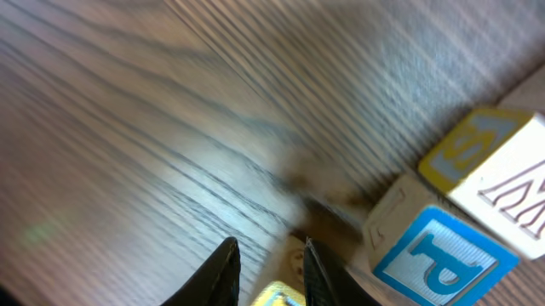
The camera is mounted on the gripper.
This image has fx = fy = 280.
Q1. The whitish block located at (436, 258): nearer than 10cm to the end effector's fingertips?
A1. Yes

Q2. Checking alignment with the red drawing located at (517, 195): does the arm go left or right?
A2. From what I can see, right.

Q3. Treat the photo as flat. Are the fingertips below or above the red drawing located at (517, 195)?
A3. In the photo, the fingertips are below the red drawing located at (517, 195).

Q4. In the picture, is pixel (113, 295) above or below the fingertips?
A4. In the picture, pixel (113, 295) is below the fingertips.

